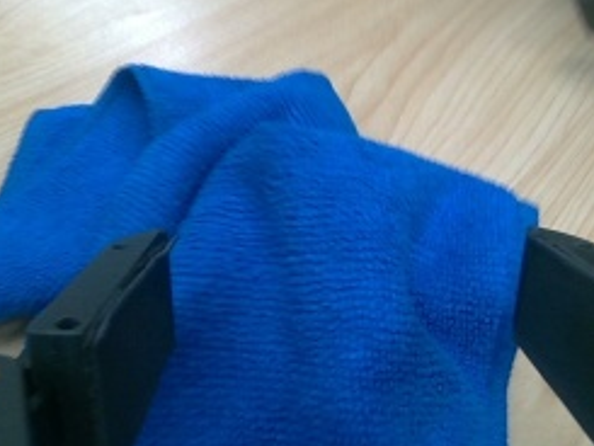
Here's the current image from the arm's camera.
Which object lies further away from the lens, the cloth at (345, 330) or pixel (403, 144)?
pixel (403, 144)

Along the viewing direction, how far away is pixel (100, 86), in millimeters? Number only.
217

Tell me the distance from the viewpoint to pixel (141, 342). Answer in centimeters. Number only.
8.0

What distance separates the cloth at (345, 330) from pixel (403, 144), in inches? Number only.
5.0

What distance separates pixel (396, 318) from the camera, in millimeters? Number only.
97

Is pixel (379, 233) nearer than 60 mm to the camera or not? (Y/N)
N

